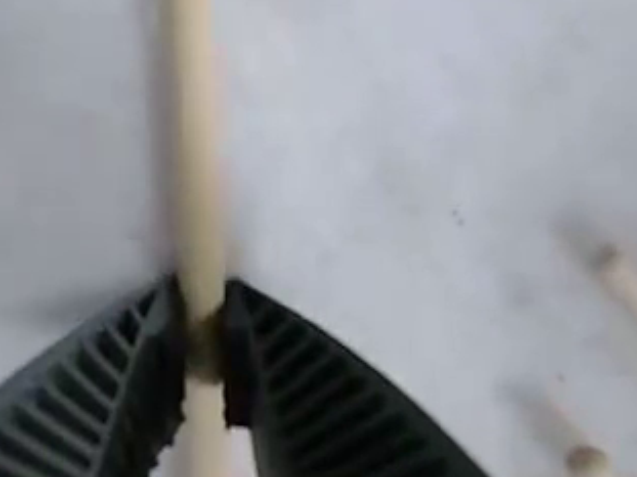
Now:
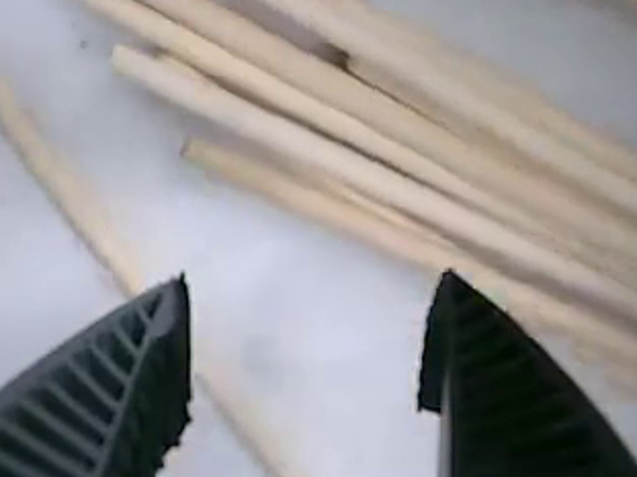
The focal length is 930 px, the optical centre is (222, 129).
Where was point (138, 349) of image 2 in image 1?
on the gripper
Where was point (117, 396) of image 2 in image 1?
on the gripper
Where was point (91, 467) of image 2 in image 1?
on the gripper
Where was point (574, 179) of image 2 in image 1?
out of view
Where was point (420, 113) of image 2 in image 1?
out of view
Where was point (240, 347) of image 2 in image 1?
out of view
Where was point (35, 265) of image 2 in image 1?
out of view
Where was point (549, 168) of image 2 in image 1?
out of view
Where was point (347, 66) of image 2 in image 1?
out of view
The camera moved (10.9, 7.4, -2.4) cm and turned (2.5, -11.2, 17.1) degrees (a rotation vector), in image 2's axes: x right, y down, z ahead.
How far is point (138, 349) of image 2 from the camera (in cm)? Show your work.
Same point in image 1: it moves with the camera, so can't triangulate
Depth by eye ~ 11.3 cm
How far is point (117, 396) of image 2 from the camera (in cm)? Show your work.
Same point in image 1: it moves with the camera, so can't triangulate
Depth by eye ~ 10.5 cm
